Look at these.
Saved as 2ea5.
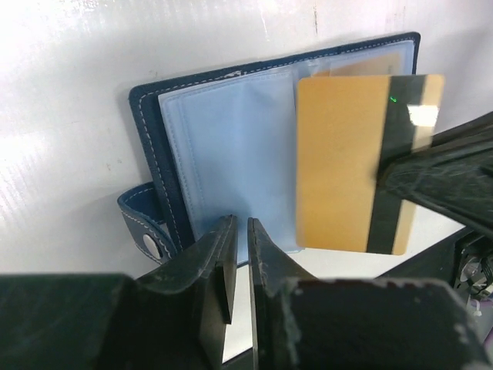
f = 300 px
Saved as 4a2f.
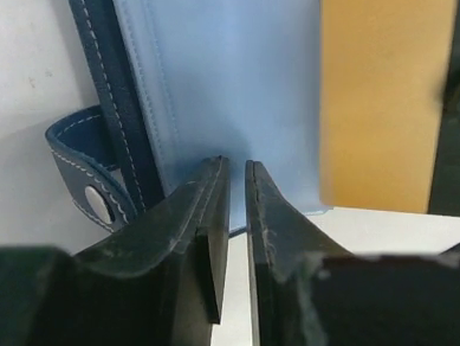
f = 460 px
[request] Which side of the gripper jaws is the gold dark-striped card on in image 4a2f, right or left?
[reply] Right.
